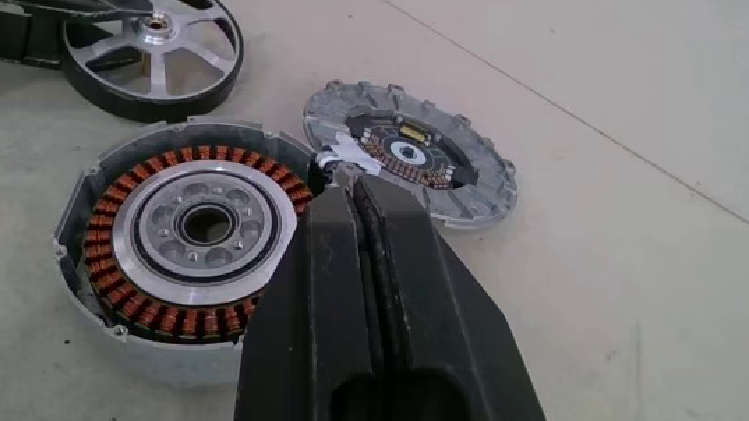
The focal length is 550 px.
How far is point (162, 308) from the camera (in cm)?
15.9
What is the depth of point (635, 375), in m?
0.175
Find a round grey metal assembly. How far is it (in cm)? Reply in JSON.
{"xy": [391, 134], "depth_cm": 22.7}
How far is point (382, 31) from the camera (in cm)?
30.7
